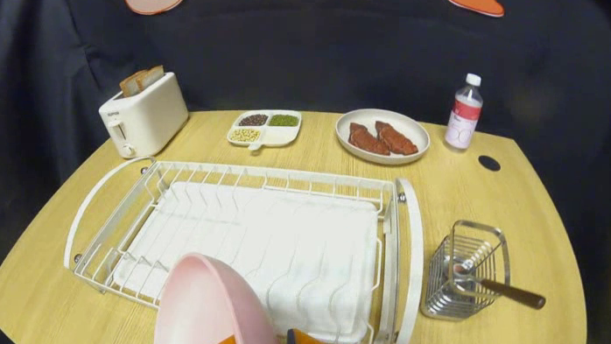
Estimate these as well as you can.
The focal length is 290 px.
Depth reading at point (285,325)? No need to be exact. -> 27 centimetres.
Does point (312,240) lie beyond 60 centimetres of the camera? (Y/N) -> N.
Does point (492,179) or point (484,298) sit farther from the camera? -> Point (492,179).
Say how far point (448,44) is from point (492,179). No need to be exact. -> 36 centimetres.
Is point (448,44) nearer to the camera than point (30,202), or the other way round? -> Point (448,44).
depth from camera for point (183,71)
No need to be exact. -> 75 centimetres.
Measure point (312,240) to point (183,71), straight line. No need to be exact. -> 69 centimetres.
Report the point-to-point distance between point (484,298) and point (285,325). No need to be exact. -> 22 centimetres.
